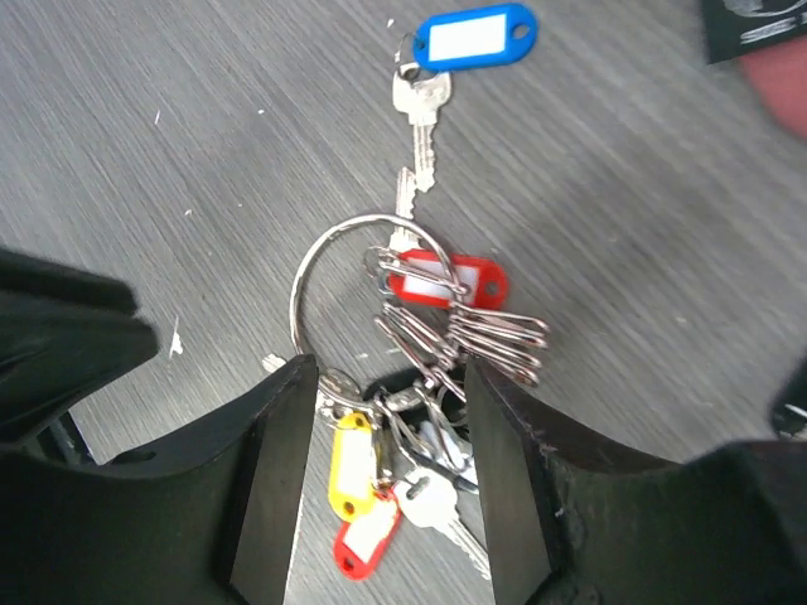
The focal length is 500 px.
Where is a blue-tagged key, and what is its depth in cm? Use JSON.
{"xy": [488, 37], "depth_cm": 18.7}
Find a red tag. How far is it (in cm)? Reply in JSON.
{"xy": [362, 541], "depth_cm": 21.7}
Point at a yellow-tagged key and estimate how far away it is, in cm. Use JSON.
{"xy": [351, 497], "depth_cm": 21.7}
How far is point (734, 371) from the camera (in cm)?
16.2
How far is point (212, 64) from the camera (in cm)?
24.7
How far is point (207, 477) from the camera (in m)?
0.07
